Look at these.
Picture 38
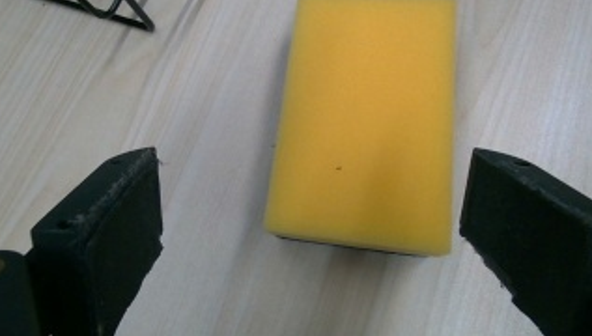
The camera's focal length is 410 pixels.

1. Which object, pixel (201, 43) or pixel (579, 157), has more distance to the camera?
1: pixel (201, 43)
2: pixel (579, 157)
1
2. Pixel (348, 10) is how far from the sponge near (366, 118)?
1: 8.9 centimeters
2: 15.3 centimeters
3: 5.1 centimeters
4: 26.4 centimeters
3
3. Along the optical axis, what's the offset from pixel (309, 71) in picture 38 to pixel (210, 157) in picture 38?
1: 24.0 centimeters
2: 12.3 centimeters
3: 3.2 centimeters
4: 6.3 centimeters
3
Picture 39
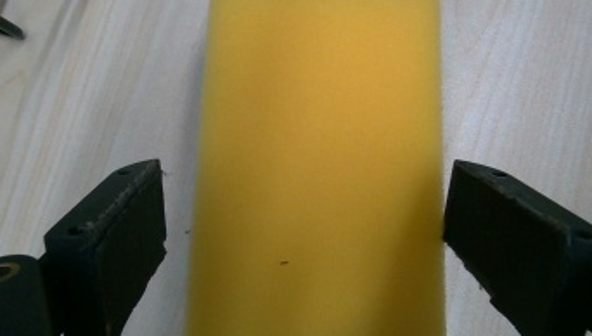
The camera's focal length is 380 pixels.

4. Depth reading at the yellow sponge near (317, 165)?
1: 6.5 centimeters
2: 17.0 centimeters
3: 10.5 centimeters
3
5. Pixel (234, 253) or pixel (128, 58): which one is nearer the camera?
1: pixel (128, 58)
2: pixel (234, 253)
2
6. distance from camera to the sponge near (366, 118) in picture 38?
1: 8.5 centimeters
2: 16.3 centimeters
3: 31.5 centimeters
2
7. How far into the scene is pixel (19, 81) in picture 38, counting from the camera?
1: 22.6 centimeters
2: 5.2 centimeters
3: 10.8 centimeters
1
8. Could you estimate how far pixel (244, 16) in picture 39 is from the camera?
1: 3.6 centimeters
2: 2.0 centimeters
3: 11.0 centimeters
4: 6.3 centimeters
3
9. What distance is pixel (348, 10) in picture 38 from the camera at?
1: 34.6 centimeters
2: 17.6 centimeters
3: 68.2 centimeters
2
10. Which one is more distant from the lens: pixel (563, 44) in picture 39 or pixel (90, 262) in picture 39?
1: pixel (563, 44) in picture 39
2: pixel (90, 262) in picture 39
1
